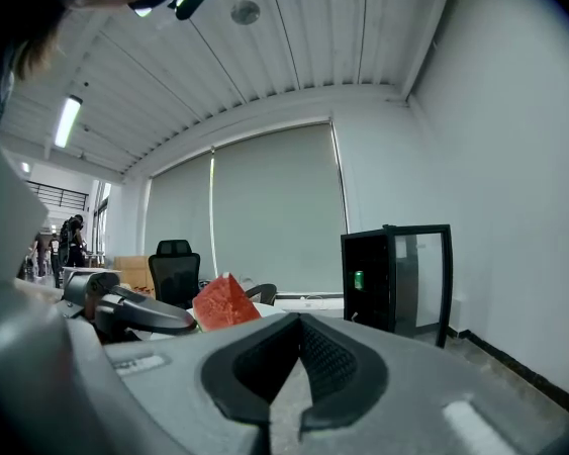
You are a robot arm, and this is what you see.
Operator: Camera-wise, the watermelon at pixel (x=224, y=303) or the spot at (x=187, y=161), which is closer?
A: the watermelon at pixel (x=224, y=303)
B: the spot at (x=187, y=161)
Robot: A
Operator: how far is the watermelon at pixel (x=224, y=303) from the spot at (x=286, y=139) in real life
A: 2.0ft
B: 1.1ft
C: 6.6ft
D: 3.7ft
Robot: C
Operator: Check: the spot at (x=286, y=139) nearer than 10ft to camera?
A: No
B: Yes
Robot: B
Operator: How far into the scene is the spot at (x=205, y=314), counting from the camera?
A: 1.7ft
B: 3.4ft
C: 0.5ft
D: 0.9ft
Robot: C
